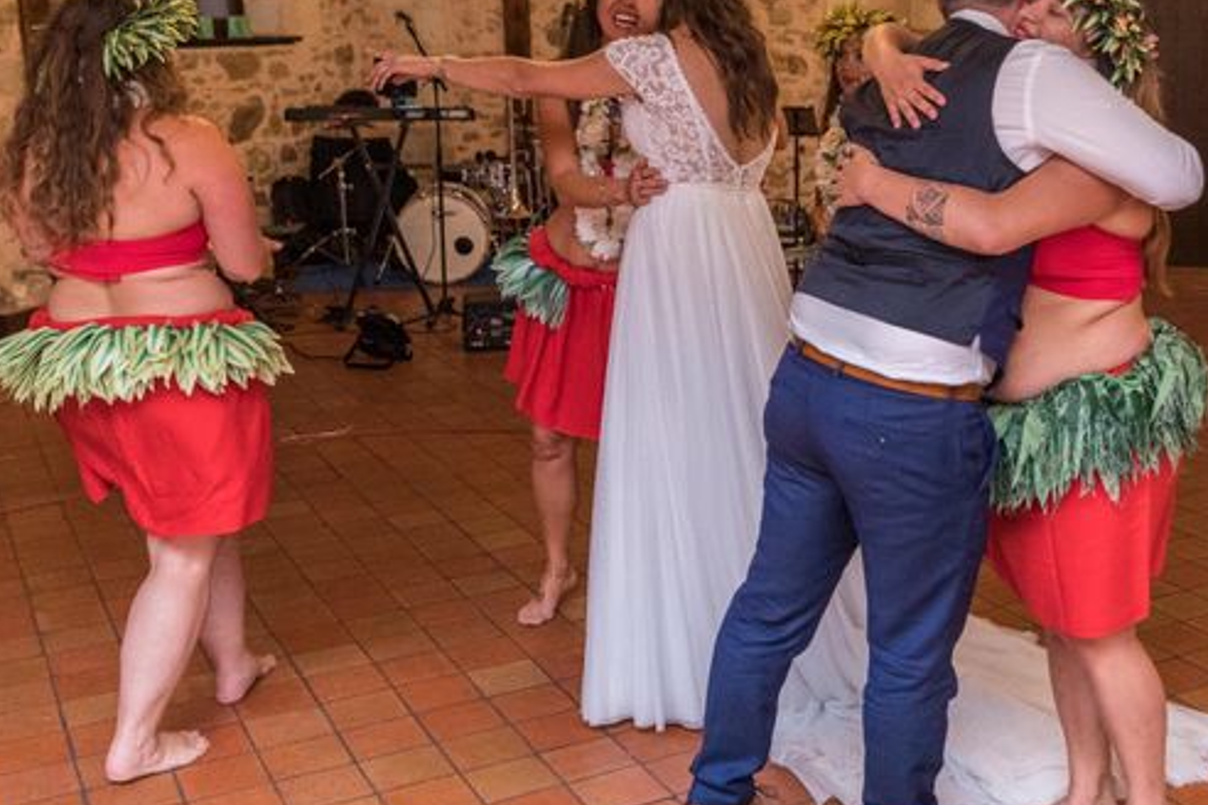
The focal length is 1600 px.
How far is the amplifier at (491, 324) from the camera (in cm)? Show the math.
Edge pixels: (489, 290), (489, 352)
Real size: about 28.8 cm
Size in the image = 352 - 290 = 62 px
Distance = focal length * real size / size in the image = 1600 * 28.8 / 62 = 743.2 cm
